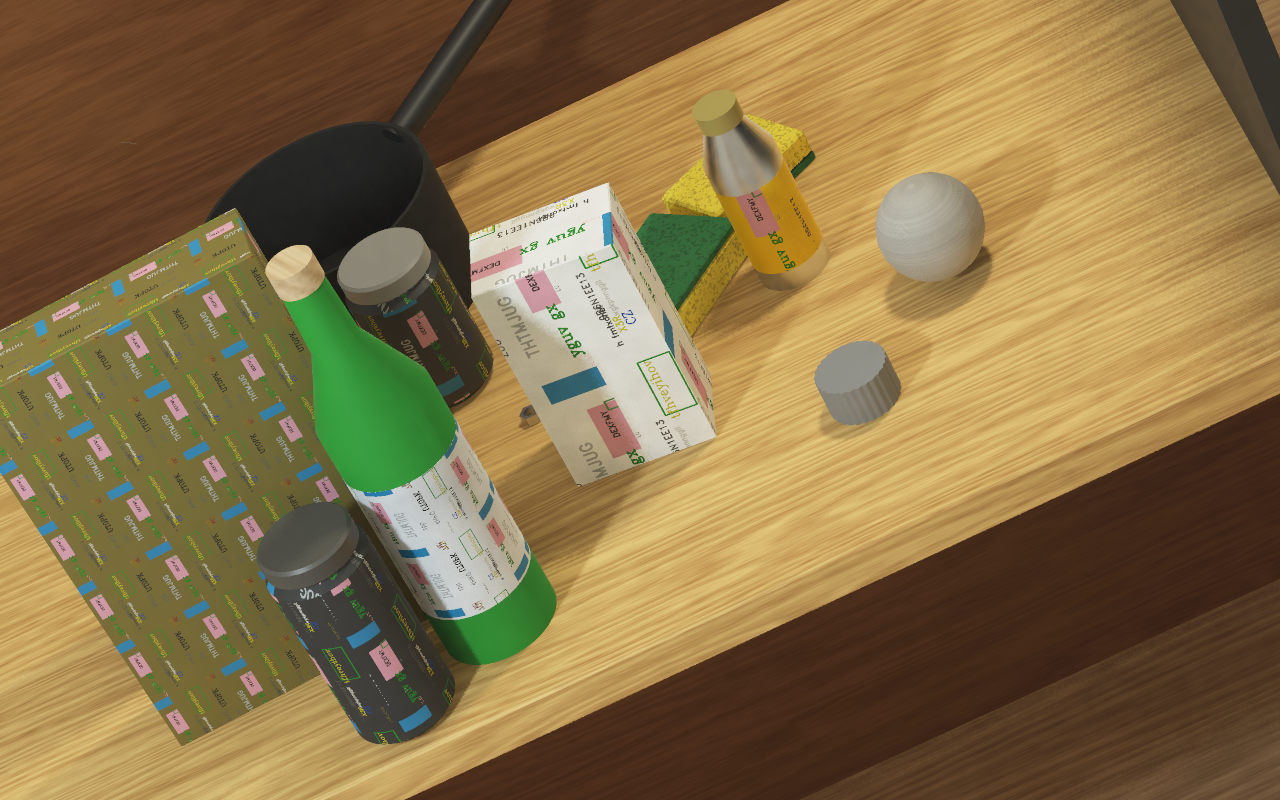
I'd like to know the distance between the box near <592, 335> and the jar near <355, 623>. 0.25m
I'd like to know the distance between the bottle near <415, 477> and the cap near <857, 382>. 0.29m
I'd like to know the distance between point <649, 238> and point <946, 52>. 0.25m
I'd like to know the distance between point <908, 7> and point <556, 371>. 0.46m
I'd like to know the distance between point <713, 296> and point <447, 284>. 0.17m
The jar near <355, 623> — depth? 2.83m
